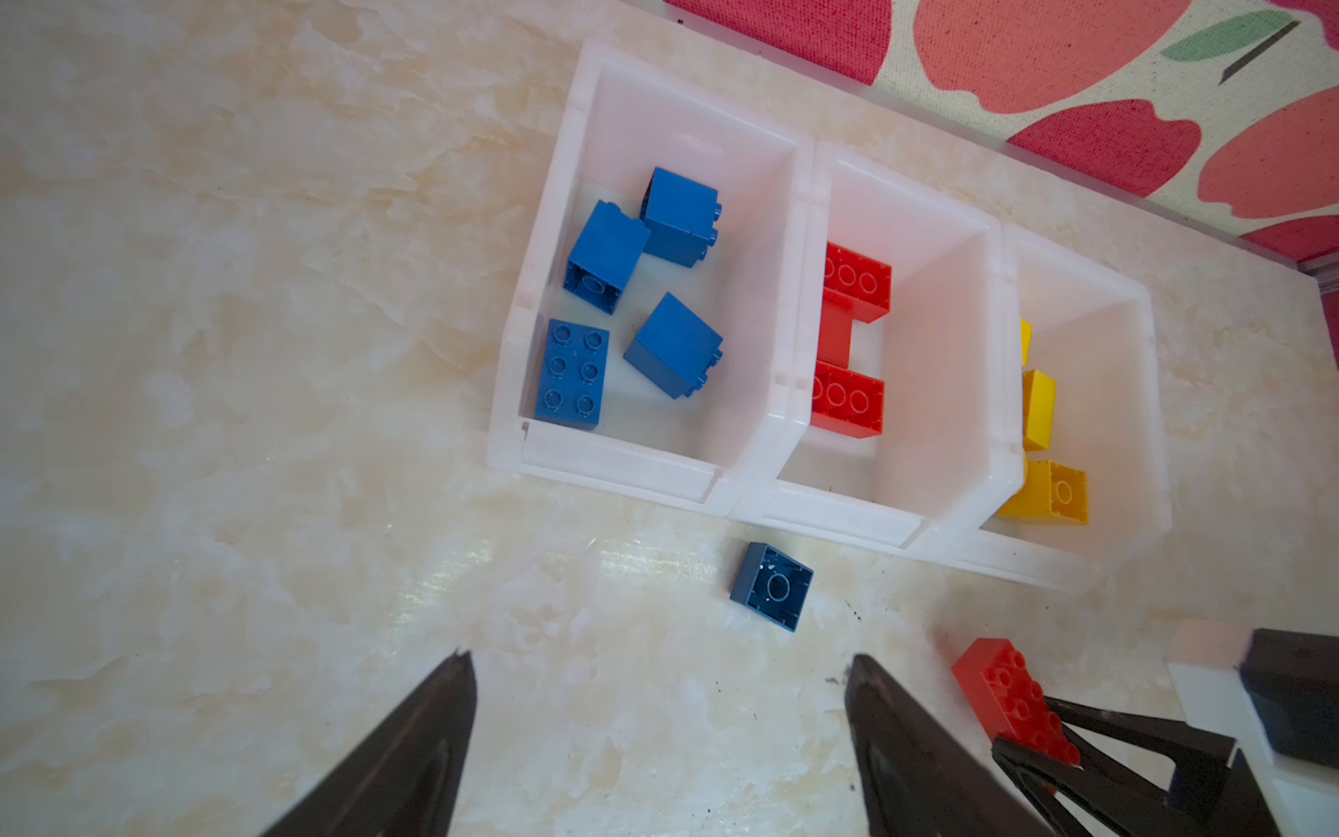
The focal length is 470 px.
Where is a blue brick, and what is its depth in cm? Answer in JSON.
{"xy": [569, 393], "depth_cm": 23.3}
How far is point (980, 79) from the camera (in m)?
0.381
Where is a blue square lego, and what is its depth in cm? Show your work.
Position in the image: (607, 251)
Edges: (577, 241), (633, 270)
Size in the image = √((633 - 577)² + (270 - 241)²) = 63 px
Actual size ≈ 3.1 cm
Depth = focal length · actual size / size in the image = 470 · 3.1 / 63 = 23.1 cm
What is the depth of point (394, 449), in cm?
22.5
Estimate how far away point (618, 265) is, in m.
0.241
